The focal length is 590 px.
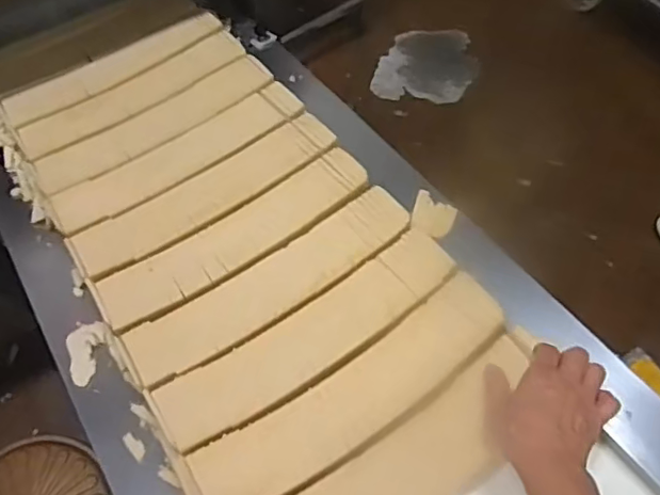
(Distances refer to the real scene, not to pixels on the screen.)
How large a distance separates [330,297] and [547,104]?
2.004 metres

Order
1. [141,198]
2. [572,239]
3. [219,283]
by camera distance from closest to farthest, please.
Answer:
[219,283] < [141,198] < [572,239]

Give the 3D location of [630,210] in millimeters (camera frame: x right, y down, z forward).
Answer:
(1025, -126, 2072)

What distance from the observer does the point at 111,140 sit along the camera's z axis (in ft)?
2.816

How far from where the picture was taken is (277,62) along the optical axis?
1.018m

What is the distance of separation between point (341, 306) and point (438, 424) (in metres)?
0.167

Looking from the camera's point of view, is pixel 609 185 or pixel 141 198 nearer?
pixel 141 198

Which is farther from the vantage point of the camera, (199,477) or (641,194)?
(641,194)

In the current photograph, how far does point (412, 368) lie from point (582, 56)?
7.658ft

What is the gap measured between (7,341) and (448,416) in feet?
4.762

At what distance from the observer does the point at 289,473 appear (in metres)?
0.579

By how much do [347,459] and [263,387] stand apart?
113mm

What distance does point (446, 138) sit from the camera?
7.323 ft

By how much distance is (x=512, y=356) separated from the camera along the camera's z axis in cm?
62.1

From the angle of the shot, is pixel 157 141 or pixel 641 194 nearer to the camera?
pixel 157 141

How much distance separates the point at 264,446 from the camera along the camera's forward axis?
0.593 metres

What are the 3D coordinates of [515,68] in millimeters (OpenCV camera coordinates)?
(762, -736, 2478)

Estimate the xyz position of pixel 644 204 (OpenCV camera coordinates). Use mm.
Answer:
(1075, -148, 2081)

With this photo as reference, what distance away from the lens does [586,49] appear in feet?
8.341

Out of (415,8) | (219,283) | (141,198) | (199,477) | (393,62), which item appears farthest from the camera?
(415,8)

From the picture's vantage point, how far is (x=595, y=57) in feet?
8.334

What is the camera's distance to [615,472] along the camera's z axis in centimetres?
61.9

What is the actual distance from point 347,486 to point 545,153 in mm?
1927
